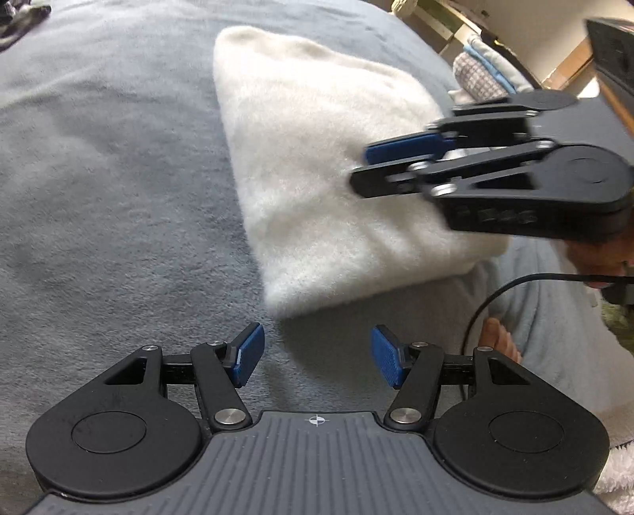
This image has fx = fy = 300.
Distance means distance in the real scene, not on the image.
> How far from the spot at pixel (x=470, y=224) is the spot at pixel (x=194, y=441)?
I'd say 120 mm.
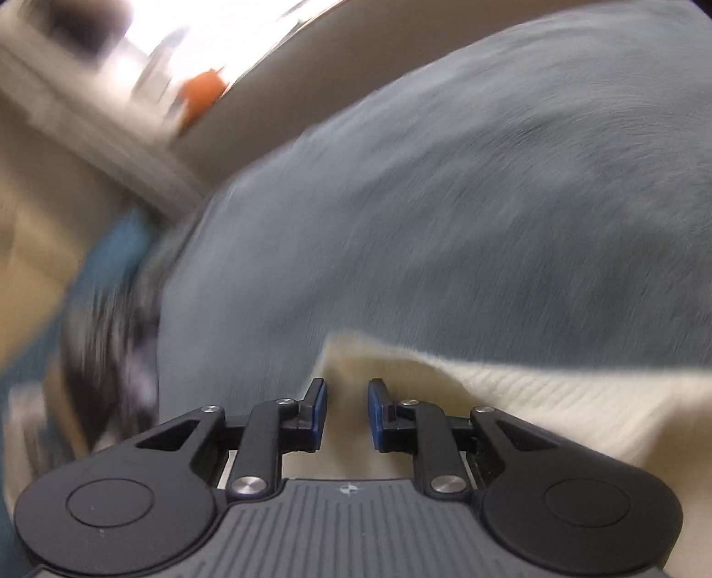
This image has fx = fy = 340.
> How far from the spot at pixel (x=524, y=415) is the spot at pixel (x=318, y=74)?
I'd say 1219 mm.
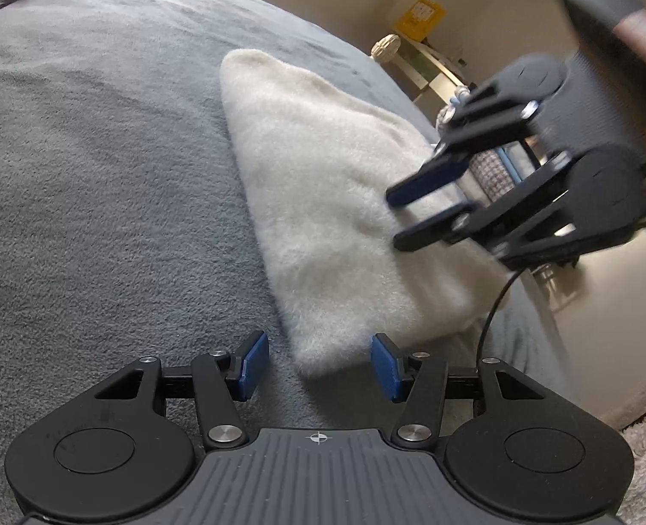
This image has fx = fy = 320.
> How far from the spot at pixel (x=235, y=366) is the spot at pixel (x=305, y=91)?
I'd say 251 mm.
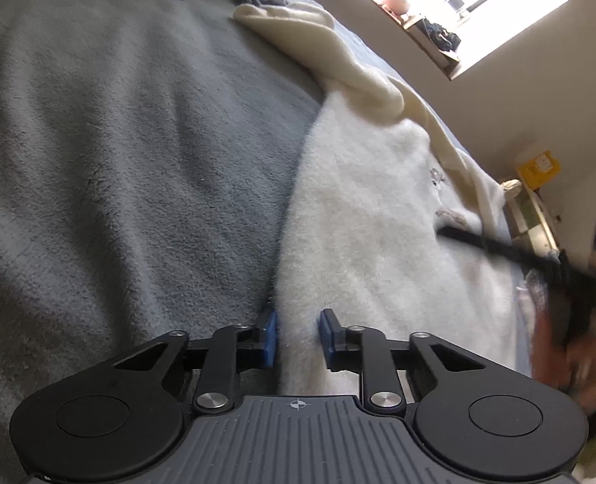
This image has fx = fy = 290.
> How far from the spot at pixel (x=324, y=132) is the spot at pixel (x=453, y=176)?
I'd say 371 mm.
